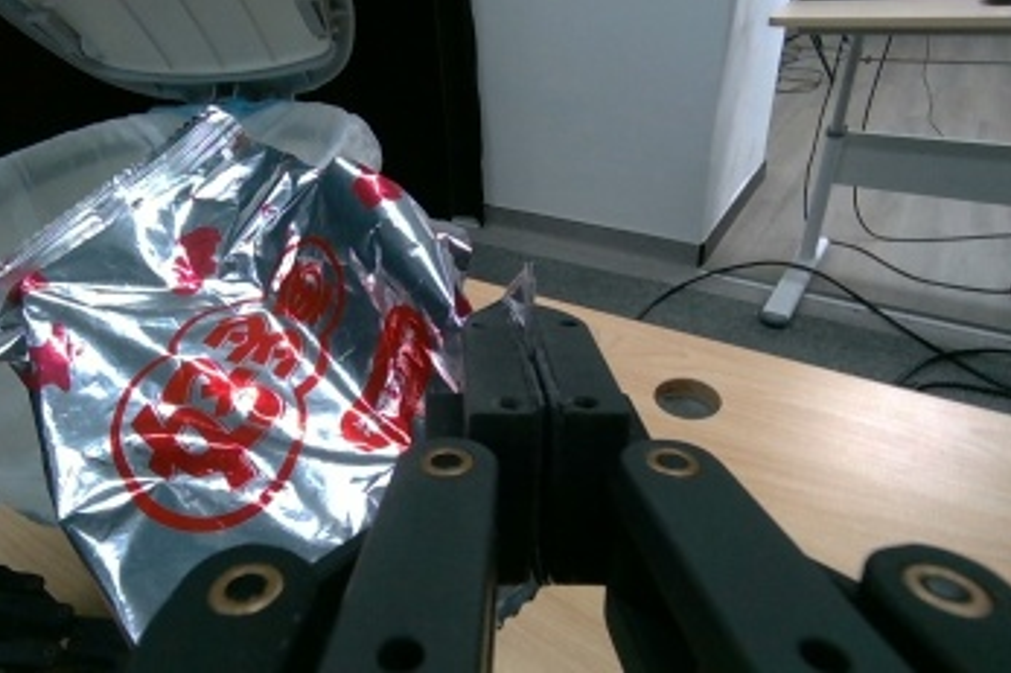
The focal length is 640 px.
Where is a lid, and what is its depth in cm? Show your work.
Pixel: (193, 39)
Opposite edges: (36, 37), (351, 37)
Apparent size = 351 − 36 = 315 px
Real size ≈ 17.7 cm
Depth = focal length × real size / apparent size = 640 × 17.7 / 315 = 36.0 cm
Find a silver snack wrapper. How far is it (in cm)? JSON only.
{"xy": [222, 319], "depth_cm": 12.8}
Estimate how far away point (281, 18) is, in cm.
32.9
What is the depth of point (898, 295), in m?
1.64
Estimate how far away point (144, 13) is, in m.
0.34
